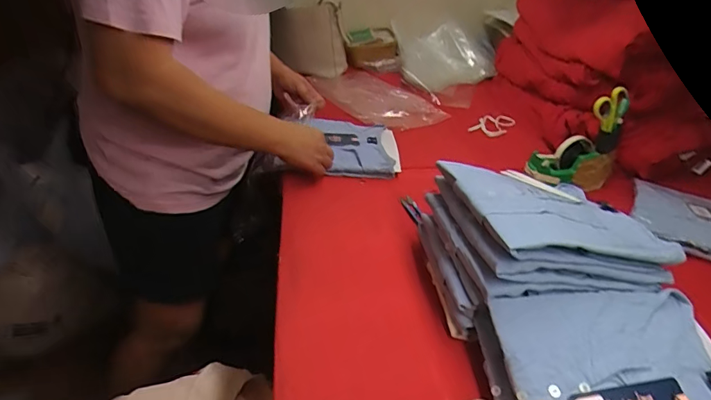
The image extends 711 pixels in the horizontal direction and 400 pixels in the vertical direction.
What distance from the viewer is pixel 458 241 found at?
0.585 m

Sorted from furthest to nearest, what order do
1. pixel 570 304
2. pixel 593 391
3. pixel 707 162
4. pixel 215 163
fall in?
1. pixel 707 162
2. pixel 215 163
3. pixel 570 304
4. pixel 593 391

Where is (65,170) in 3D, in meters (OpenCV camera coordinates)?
(-0.741, -0.075, 1.155)

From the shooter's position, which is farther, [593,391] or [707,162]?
[707,162]

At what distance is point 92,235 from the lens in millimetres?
1243

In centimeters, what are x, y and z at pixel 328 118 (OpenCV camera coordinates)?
(-6.3, -19.4, 107.4)

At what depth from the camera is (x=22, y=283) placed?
137.9 cm

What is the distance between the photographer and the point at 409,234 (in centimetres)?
81.1

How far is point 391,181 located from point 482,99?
1.923ft

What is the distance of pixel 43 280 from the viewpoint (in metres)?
1.373

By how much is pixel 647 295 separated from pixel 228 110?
617 millimetres

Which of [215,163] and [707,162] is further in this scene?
[707,162]

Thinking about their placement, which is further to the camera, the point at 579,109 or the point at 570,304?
the point at 579,109

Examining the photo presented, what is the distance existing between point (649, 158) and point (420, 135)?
490mm

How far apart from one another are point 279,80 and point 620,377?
0.844 meters

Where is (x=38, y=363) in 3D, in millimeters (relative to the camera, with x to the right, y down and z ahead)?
(-898, 464, 1279)

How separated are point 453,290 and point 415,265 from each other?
0.644ft

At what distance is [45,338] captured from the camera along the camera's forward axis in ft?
4.537

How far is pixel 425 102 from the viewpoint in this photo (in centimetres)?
129.7

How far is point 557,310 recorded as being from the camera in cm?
52.0

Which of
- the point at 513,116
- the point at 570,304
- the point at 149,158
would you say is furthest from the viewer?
the point at 513,116

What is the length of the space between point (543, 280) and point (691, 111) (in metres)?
0.712

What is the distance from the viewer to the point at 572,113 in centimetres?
103.2
